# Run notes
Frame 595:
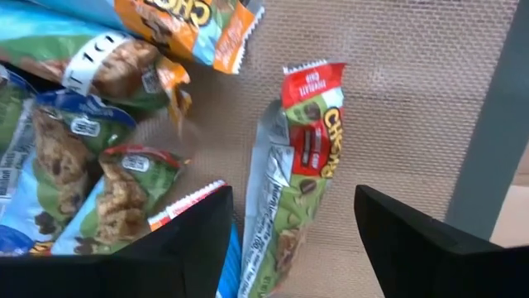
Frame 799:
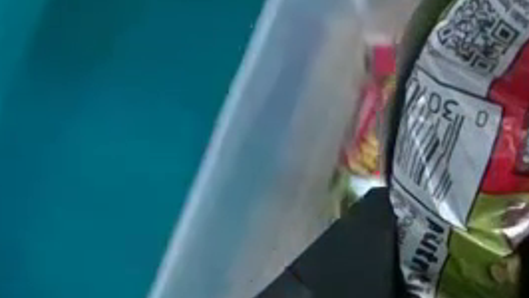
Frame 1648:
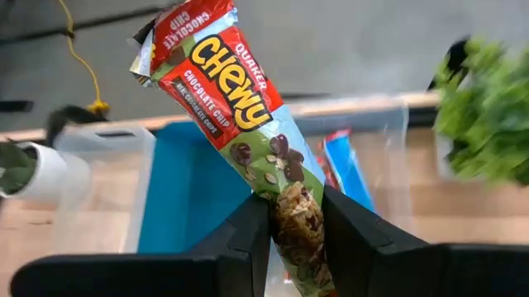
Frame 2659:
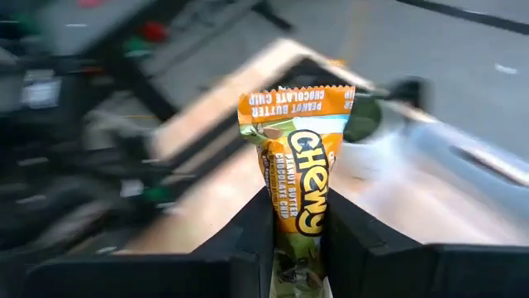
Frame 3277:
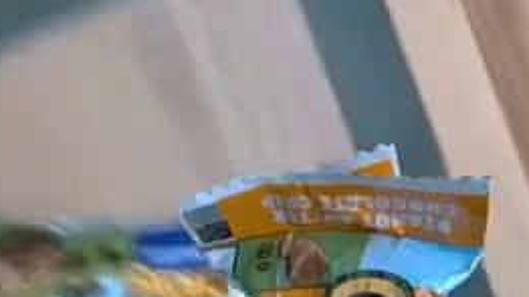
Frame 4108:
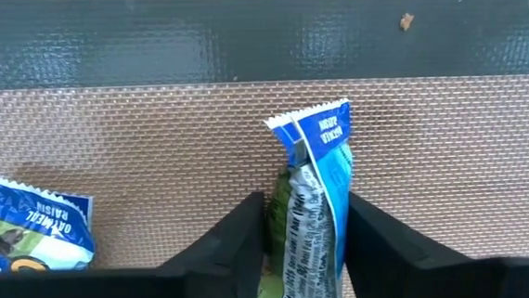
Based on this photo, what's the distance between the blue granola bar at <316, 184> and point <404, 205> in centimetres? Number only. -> 5.4
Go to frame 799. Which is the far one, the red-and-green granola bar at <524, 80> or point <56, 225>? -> point <56, 225>
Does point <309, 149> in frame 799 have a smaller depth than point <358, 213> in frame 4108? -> No
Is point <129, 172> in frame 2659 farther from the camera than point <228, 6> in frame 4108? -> Yes
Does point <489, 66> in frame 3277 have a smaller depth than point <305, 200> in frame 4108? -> No
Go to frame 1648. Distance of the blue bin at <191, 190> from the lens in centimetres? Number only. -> 35.0
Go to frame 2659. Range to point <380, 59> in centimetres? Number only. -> 162.4
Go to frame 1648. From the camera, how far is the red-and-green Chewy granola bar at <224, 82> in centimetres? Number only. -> 8.5
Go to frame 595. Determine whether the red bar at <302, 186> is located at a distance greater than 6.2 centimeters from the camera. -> Yes
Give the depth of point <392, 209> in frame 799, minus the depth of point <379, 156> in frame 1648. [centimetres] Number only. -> -20.4
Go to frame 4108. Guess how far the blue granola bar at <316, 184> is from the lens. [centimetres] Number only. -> 8.0
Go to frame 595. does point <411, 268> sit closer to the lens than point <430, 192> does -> Yes
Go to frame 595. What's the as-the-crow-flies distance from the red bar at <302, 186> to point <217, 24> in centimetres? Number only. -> 7.4
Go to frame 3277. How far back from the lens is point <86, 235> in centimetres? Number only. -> 21.3
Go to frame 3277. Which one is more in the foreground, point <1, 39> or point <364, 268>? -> point <364, 268>
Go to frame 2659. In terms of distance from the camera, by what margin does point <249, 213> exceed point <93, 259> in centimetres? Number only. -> 4.4
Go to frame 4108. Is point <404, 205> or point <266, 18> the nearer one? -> point <266, 18>
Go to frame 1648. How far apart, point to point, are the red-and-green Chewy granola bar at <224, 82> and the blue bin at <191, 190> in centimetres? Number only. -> 28.9
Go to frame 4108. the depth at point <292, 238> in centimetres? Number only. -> 8.7
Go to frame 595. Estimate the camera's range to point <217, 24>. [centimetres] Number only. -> 10.0
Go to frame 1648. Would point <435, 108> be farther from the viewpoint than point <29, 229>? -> No
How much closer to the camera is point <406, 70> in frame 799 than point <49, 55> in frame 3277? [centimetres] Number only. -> 14.5
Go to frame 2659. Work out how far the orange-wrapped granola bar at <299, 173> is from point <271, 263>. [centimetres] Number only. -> 3.1
